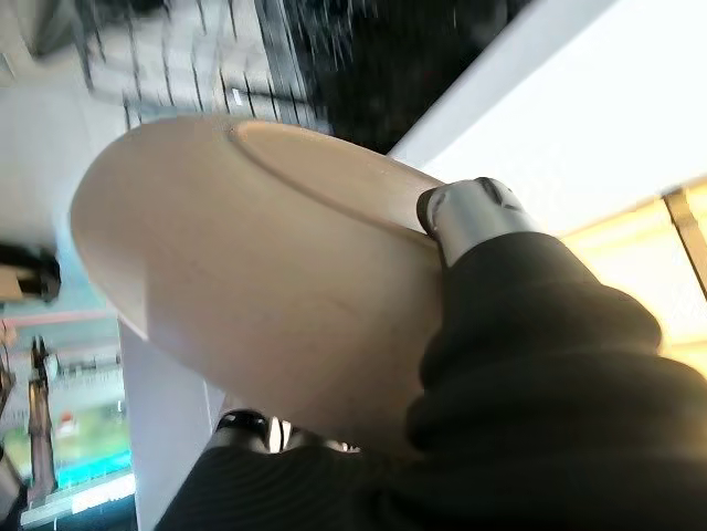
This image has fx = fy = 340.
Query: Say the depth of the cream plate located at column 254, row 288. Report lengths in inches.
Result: 3.2 inches
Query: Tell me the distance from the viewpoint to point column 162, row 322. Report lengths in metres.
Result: 0.086 metres
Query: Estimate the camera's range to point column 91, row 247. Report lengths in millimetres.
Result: 91 millimetres
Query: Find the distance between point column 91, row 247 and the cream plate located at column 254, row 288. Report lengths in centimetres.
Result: 4.8 centimetres
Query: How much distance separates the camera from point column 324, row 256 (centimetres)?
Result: 8.2 centimetres
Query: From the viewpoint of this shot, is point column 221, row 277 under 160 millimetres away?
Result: yes
